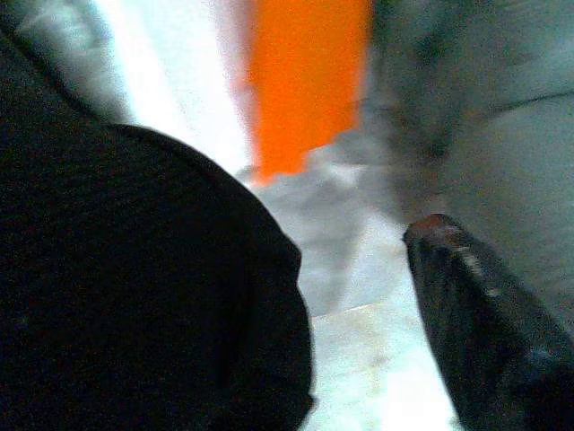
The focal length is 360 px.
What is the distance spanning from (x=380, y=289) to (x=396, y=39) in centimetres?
61.2

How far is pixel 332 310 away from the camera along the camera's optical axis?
31.48 inches

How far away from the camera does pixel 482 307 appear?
2.48 inches

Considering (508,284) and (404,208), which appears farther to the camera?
(404,208)

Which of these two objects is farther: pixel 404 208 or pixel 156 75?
pixel 404 208

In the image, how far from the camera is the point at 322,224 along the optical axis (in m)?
0.902

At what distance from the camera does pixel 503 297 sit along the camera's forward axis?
6.1cm

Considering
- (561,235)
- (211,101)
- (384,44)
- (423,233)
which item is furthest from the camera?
(384,44)

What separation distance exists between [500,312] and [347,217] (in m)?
0.859

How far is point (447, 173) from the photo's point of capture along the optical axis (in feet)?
2.499

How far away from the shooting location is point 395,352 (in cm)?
75.6

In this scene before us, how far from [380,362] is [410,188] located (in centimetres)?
45.3

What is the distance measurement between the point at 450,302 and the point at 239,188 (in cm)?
6.8

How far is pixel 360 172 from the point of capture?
99.2 cm

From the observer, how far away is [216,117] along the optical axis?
754mm

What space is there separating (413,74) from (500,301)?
947 mm

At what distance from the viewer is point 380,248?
869 mm

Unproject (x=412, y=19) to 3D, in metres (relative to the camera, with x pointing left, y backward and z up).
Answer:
(-0.286, -0.835, 0.461)

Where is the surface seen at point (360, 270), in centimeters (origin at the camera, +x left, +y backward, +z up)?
(-16.4, -84.3, -13.0)

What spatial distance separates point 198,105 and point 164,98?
82mm

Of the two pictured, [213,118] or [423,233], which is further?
[213,118]

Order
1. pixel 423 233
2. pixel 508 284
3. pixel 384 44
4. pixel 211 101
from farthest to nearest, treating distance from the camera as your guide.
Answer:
pixel 384 44 > pixel 211 101 > pixel 423 233 > pixel 508 284

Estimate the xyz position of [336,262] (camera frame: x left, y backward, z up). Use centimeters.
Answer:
(-11.0, -85.2, -11.3)
